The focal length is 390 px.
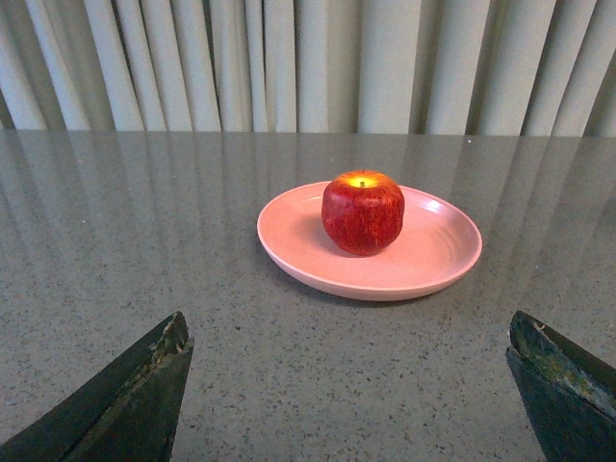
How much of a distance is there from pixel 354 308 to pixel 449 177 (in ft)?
1.090

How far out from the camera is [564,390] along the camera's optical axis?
79mm

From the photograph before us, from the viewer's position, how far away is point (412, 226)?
0.384m

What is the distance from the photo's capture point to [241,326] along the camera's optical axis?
0.875 ft

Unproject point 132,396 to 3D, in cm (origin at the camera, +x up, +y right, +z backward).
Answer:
(-3.0, -3.3, -7.1)

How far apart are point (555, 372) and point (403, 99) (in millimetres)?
687

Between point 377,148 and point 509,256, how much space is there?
1.157 feet

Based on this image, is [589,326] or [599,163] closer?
[589,326]

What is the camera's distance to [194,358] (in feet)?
0.791

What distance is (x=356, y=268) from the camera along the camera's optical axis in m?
0.326

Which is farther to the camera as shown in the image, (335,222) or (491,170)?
(491,170)

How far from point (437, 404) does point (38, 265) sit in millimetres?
339

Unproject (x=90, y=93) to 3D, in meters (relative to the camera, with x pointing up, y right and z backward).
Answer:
(0.265, -0.402, -0.705)

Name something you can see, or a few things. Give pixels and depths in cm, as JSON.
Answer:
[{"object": "apple", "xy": [363, 213], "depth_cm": 30.3}]

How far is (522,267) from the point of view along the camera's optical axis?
0.340 meters

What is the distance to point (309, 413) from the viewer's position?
0.683ft

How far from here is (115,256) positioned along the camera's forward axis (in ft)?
1.138

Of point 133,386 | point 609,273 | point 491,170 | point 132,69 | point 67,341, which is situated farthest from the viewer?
point 132,69
